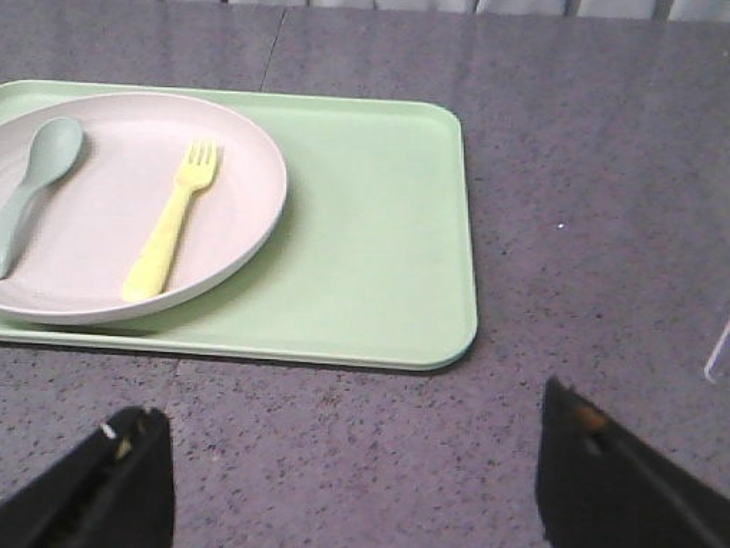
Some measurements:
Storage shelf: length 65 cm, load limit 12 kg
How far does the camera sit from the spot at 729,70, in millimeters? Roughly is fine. About 629 mm
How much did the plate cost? Can't tell from the photo.
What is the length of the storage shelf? The storage shelf is 65 cm long.
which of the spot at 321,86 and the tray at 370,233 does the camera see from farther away The spot at 321,86
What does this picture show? A light green tray on a dark speckled surface holds a pale pink plate with a grey spoon and a yellow fork on it, with dark gripper fingers at the bottom edge.
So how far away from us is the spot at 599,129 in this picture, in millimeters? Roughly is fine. About 558 mm
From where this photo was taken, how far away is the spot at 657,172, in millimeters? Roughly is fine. About 518 mm
